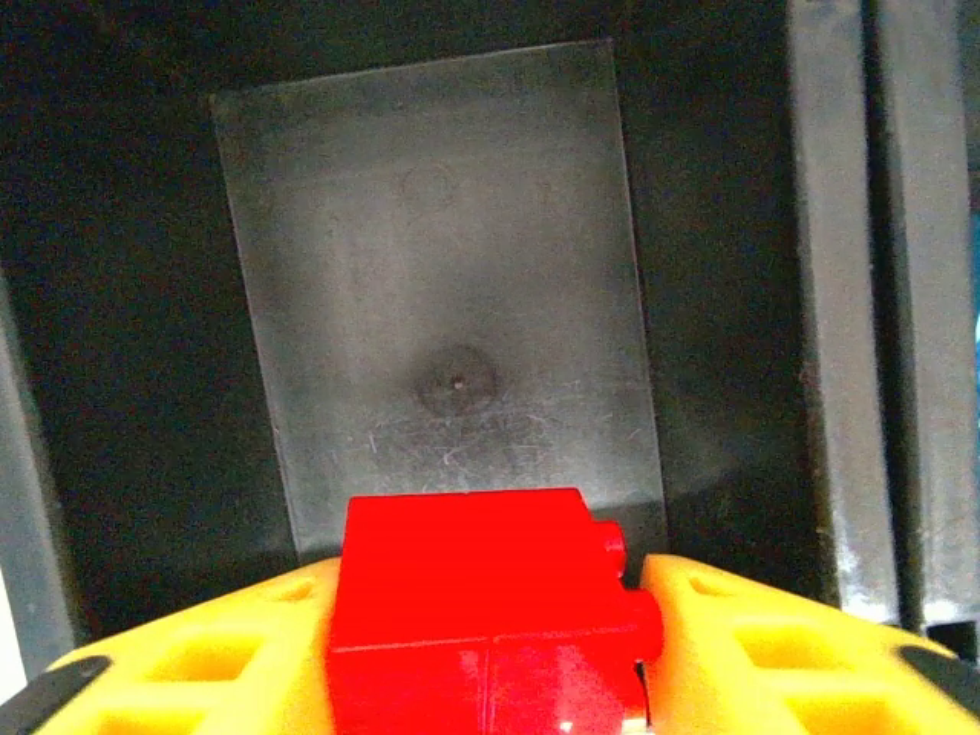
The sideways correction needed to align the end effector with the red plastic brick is 4 millimeters to the left.
